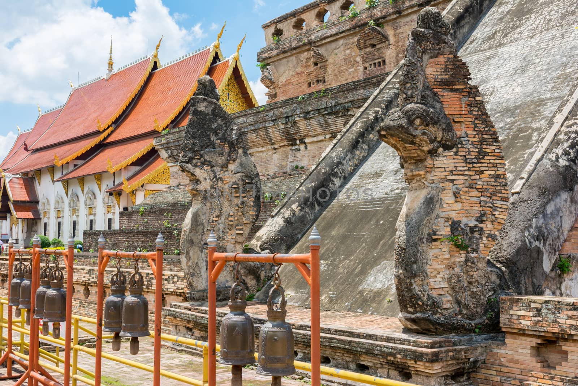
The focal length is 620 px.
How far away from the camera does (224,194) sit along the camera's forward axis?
7.68 m

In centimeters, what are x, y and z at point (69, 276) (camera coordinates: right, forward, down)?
(-195, 551, 74)

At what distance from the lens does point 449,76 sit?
5.38 m

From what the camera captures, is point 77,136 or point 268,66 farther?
point 77,136

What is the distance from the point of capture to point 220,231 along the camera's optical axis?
7594 millimetres

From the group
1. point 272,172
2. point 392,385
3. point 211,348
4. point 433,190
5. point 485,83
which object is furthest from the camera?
point 272,172

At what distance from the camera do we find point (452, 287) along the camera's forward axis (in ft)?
16.2

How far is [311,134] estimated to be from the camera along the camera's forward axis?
1162 cm

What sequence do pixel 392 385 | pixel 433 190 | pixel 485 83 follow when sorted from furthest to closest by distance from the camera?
pixel 485 83, pixel 433 190, pixel 392 385

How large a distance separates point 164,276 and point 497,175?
5339mm

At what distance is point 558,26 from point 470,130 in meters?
4.25

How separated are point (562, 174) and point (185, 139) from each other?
14.2 feet

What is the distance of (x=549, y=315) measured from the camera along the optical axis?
4.39 metres

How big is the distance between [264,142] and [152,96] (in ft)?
43.9

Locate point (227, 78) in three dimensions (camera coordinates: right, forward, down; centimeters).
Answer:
(-209, 2112, -388)

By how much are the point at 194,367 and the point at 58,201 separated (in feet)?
74.3

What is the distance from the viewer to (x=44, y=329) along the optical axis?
6.23 meters

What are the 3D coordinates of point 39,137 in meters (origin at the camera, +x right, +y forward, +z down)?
(-12.83, 31.92, -2.86)

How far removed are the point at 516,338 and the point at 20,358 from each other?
517cm

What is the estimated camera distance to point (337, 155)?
882 cm

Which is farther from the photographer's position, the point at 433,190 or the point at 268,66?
the point at 268,66

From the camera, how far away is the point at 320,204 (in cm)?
843

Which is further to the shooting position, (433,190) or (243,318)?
(433,190)
